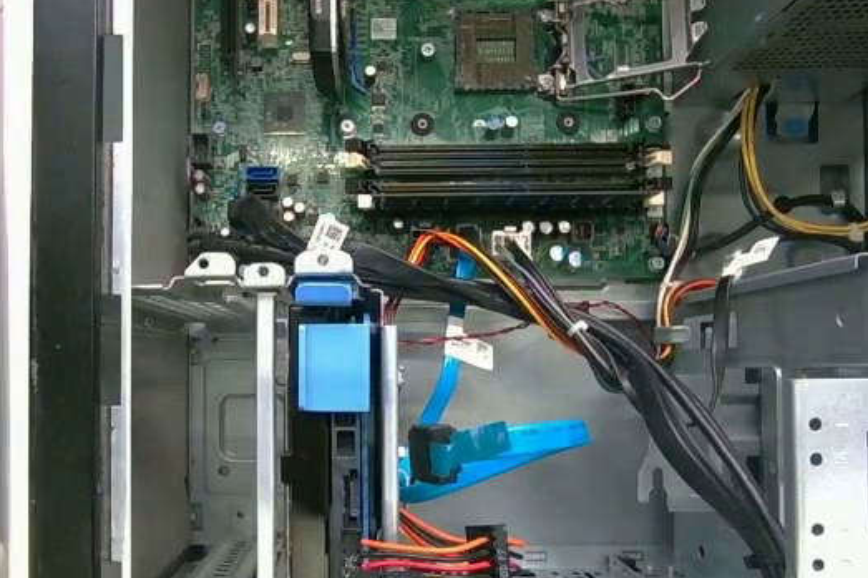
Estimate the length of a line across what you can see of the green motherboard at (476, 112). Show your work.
Actual span ≈ 24.2 cm
Edge pixels: (193, 112), (664, 112)
Span in the image = 664 - 193 = 471 px
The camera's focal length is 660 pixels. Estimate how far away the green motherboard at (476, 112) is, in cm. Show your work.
Depth = focal length * actual span / span in the image = 660 * 24.2 / 471 = 33.9 cm
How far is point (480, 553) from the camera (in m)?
0.20
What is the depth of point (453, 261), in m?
0.33
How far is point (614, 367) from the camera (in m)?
0.27
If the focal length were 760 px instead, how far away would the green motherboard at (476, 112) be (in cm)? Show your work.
Depth = focal length * actual span / span in the image = 760 * 24.2 / 471 = 39.0 cm
